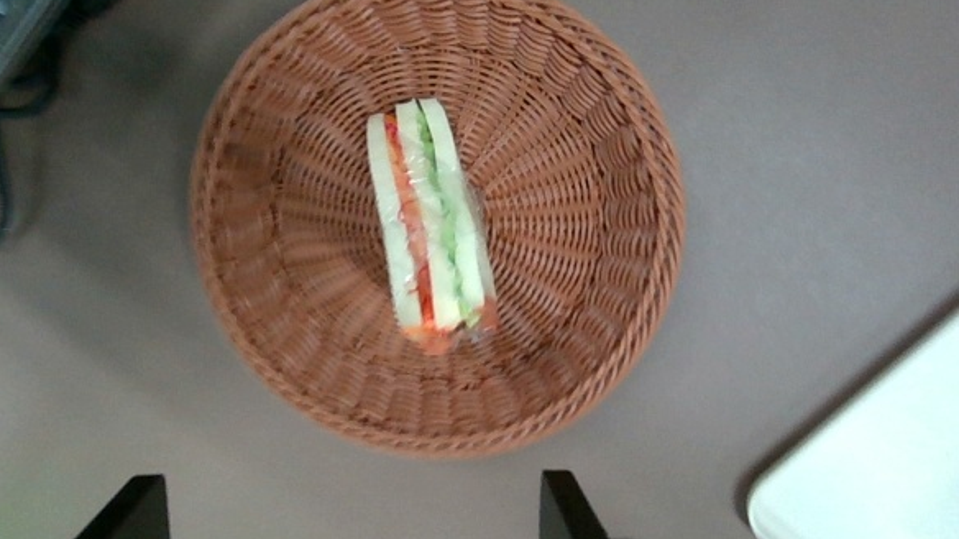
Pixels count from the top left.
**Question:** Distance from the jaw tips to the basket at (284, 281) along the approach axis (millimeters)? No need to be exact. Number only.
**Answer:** 276

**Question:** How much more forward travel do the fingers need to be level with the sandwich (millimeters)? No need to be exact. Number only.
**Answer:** 174

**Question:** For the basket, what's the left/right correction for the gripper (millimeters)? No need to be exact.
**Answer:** left 91

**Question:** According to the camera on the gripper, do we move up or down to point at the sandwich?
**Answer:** up

